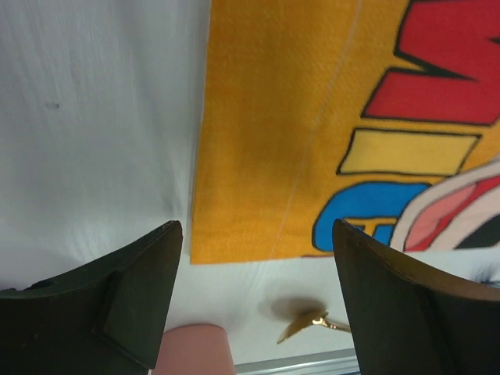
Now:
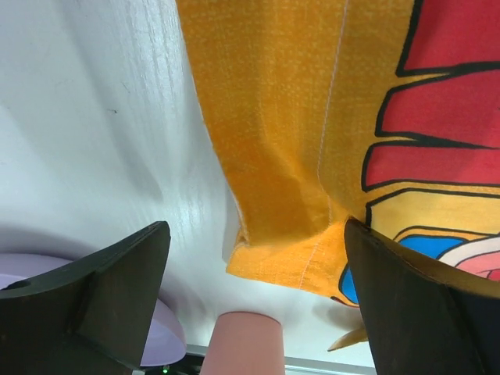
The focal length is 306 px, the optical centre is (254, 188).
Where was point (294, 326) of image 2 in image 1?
[239, 329]
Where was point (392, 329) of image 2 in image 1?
on the gripper
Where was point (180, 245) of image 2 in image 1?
hidden
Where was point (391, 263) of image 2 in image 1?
on the gripper
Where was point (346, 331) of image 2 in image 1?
[288, 322]
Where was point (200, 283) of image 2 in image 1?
hidden
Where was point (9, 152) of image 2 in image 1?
out of view
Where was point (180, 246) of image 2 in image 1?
hidden
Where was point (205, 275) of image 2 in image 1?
hidden
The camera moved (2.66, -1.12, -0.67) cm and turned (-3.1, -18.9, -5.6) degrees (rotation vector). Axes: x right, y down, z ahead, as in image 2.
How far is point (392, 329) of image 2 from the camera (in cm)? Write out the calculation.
Same point in image 1: it moves with the camera, so can't triangulate
Estimated depth ≈ 9.7 cm
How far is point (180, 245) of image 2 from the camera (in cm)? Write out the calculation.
Same point in image 1: hidden, so can't triangulate
Estimated depth ≈ 19.1 cm
